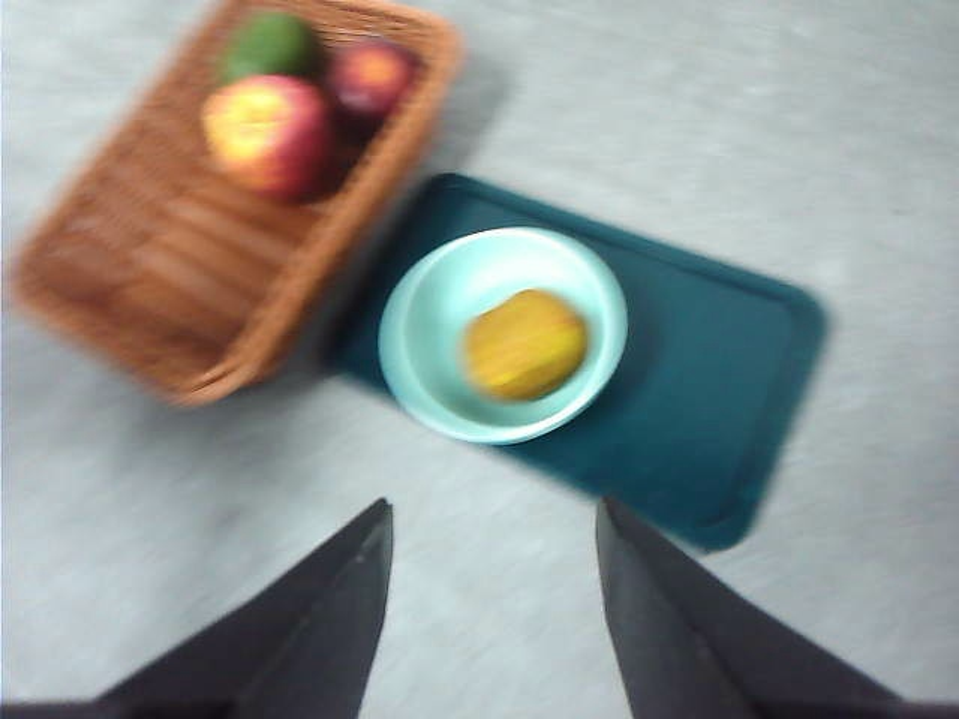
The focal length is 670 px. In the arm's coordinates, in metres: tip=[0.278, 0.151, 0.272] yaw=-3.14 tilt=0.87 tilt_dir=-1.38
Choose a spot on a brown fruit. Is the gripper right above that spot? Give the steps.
Brown fruit: at (525, 345)
Where the gripper would land: (598, 641)
Offset right in the picture ≈ -0.024 m
Offset up in the picture ≈ 0.138 m
Picture right, in the arm's axes = (cos(yaw), sin(yaw)) = (cos(-3.14), sin(-3.14)) = (-1.000, -0.002)
Picture up, in the arm's axes = (-sin(yaw), cos(yaw)) = (0.002, -1.000)
Move = offset right × picture right + offset up × picture up = -0.024 × (-1.000, -0.002) + 0.138 × (0.002, -1.000) = (0.024, -0.138) m
New position = tip + move = (0.278, 0.151) + (0.024, -0.138) = (0.302, 0.013) m
Distance to move = √(0.024² + (-0.138)²) = 0.140 m
Lined up (within 0.02 m)? 0.140 ≥ 0.02, so no
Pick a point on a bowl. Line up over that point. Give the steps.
Bowl: at (435, 322)
Where the gripper would land: (598, 641)
Offset right in the picture ≈ -0.078 m
Offset up in the picture ≈ 0.164 m
Picture right, in the arm's axes = (cos(yaw), sin(yaw)) = (cos(-3.14), sin(-3.14)) = (-1.000, -0.002)
Picture up, in the arm's axes = (-sin(yaw), cos(yaw)) = (0.002, -1.000)
Move = offset right × picture right + offset up × picture up = -0.078 × (-1.000, -0.002) + 0.164 × (0.002, -1.000) = (0.078, -0.164) m
New position = tip + move = (0.278, 0.151) + (0.078, -0.164) = (0.356, -0.013) m
Distance to move = √(0.078² + (-0.164)²) = 0.182 m
Lined up before the move (within 0.02 m)? 0.182 ≥ 0.02, so no
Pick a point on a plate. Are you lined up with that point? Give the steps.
Plate: at (719, 390)
Where the gripper would land: (598, 641)
Offset right in the picture ≈ 0.075 m
Offset up in the picture ≈ 0.127 m
Picture right, in the arm's axes = (cos(yaw), sin(yaw)) = (cos(-3.14), sin(-3.14)) = (-1.000, -0.002)
Picture up, in the arm's axes = (-sin(yaw), cos(yaw)) = (0.002, -1.000)
Move = offset right × picture right + offset up × picture up = 0.075 × (-1.000, -0.002) + 0.127 × (0.002, -1.000) = (-0.075, -0.127) m
New position = tip + move = (0.278, 0.151) + (-0.075, -0.127) = (0.203, 0.024) m
Distance to move = √((-0.075)² + (-0.127)²) = 0.147 m
Lined up (within 0.02 m)? 0.147 ≥ 0.02, so no
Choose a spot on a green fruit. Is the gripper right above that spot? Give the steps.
Green fruit: at (270, 45)
Where the gripper would land: (598, 641)
Offset right in the picture ≈ -0.180 m
Offset up in the picture ≈ 0.351 m
Picture right, in the arm's axes = (cos(yaw), sin(yaw)) = (cos(-3.14), sin(-3.14)) = (-1.000, -0.002)
Picture up, in the arm's axes = (-sin(yaw), cos(yaw)) = (0.002, -1.000)
Move = offset right × picture right + offset up × picture up = -0.180 × (-1.000, -0.002) + 0.351 × (0.002, -1.000) = (0.181, -0.351) m
New position = tip + move = (0.278, 0.151) + (0.181, -0.351) = (0.459, -0.200) m
Distance to move = √(0.181² + (-0.351)²) = 0.395 m
Lined up (within 0.02 m)? 0.395 ≥ 0.02, so no
